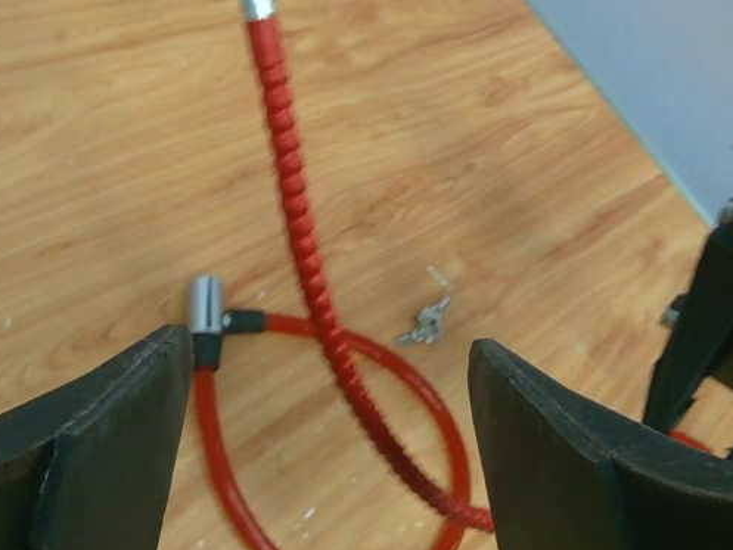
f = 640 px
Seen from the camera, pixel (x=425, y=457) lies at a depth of 18 inches.
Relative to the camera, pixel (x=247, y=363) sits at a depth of 17 inches.
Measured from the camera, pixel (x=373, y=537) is 16 inches away.
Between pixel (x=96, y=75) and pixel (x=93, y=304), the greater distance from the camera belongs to pixel (x=96, y=75).
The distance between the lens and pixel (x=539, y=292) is 23 inches.
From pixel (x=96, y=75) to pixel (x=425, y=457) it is 15 inches.
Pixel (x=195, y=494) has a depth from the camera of 15 inches.
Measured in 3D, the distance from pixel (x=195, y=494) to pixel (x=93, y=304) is 5 inches.
